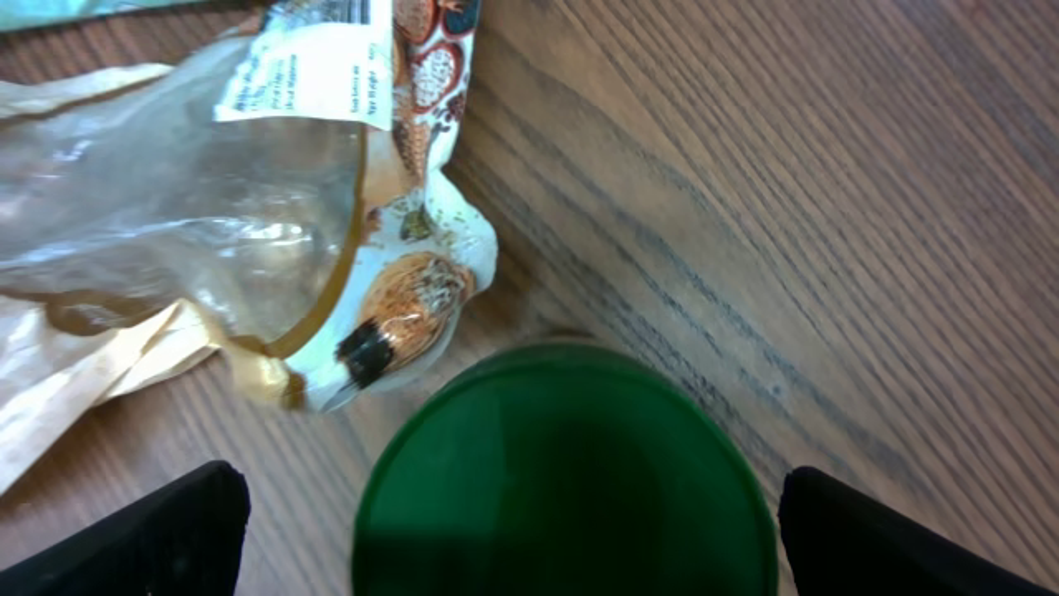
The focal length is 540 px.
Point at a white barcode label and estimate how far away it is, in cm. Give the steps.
Position in the image: (315, 73)
Edge pixels: (242, 64), (391, 64)
Size in the image = 391 - 242 = 149 px
Real size ≈ 3.7 cm
Distance from the camera = focal length × real size / size in the image = 540 × 3.7 / 149 = 13.4 cm
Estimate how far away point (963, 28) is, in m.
0.16
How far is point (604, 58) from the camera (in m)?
0.17
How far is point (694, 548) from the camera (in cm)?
7.8
